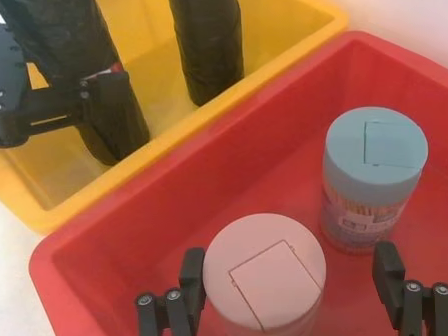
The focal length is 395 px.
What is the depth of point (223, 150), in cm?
22.3
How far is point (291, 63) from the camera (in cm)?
24.2
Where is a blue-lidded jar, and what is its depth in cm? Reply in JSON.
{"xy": [372, 158], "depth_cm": 17.9}
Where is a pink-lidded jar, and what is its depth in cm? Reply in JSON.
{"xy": [265, 272], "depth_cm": 15.0}
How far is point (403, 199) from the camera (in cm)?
18.8
